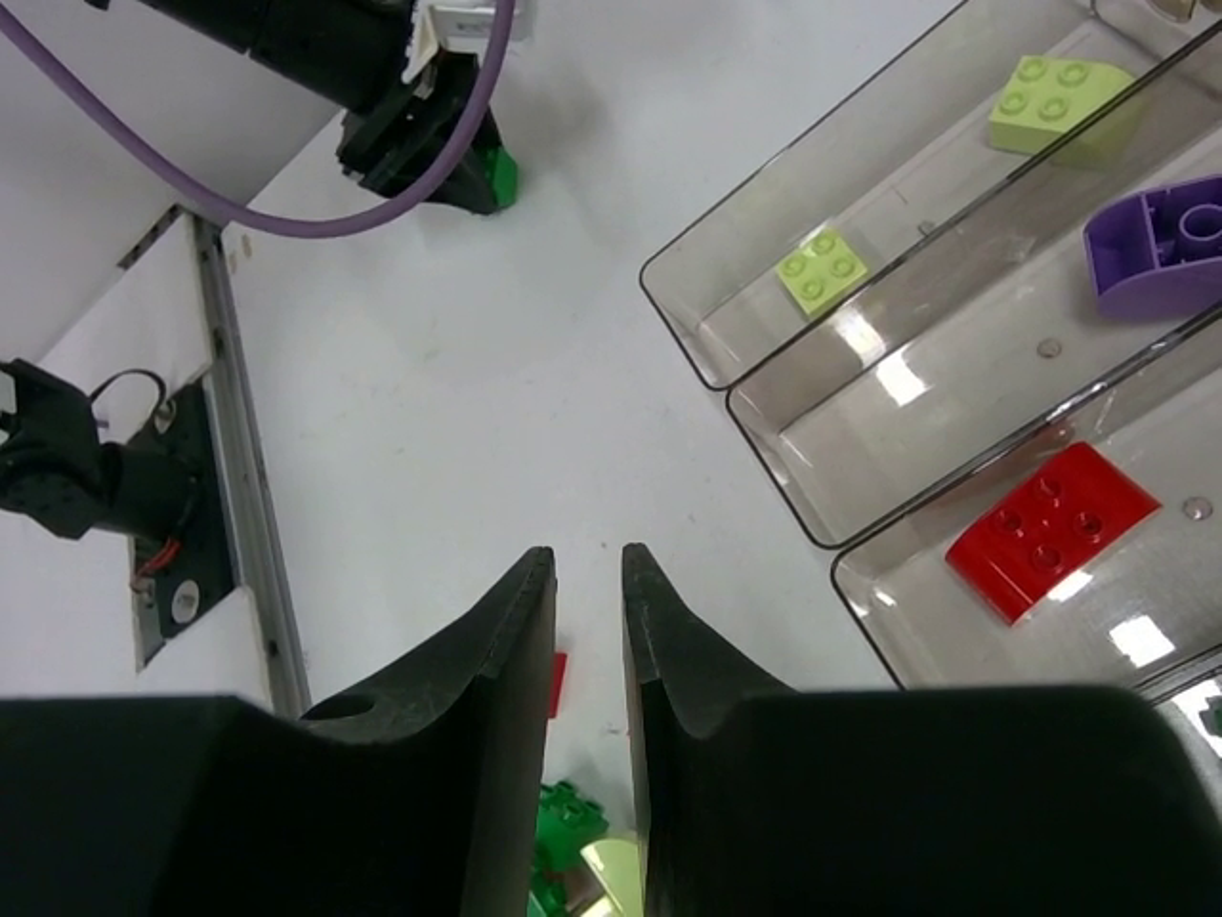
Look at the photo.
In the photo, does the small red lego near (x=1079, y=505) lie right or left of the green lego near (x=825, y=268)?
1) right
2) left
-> 1) right
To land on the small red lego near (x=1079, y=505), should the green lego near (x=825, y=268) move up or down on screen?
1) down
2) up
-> 1) down
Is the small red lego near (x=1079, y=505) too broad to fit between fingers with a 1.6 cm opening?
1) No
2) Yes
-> 2) Yes
